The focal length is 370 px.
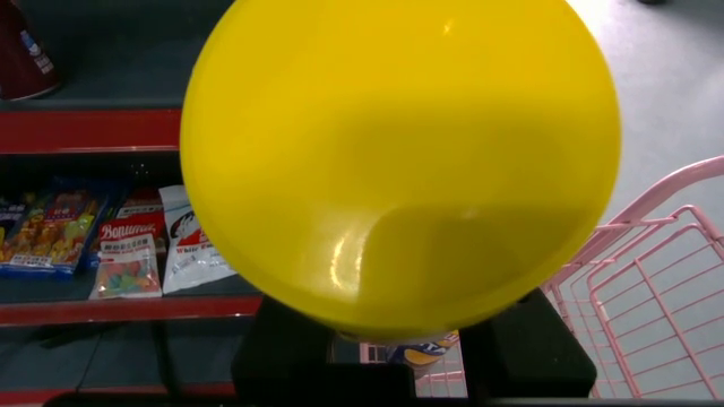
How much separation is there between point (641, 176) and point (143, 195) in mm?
1922

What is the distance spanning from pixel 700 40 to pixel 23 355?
11.963 feet

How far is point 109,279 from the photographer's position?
687 mm

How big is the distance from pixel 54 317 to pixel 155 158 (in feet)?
1.15

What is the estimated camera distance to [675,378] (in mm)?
1100

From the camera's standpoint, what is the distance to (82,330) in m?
1.03

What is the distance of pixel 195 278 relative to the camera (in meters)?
0.68

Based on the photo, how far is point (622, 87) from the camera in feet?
6.60

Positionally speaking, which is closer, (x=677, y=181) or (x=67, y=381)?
(x=677, y=181)

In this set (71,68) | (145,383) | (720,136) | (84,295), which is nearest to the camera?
(71,68)

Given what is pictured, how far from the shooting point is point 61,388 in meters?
0.96

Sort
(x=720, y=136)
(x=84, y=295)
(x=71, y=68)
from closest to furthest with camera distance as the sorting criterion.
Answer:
(x=71, y=68), (x=84, y=295), (x=720, y=136)

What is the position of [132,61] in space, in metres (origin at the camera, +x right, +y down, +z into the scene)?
(-0.243, -0.160, 0.401)

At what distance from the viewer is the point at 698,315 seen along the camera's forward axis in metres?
1.22

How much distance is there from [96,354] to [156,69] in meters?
0.97

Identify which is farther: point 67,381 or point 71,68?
point 67,381

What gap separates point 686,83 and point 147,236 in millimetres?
2716

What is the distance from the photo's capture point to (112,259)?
27.45 inches

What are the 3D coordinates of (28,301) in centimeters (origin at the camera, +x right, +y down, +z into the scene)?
(-59.5, 16.7, 67.7)

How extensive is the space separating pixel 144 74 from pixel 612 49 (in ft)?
8.84

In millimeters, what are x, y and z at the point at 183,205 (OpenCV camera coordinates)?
(-343, -6, 736)

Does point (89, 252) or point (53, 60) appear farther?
point (89, 252)

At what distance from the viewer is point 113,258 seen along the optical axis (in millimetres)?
698
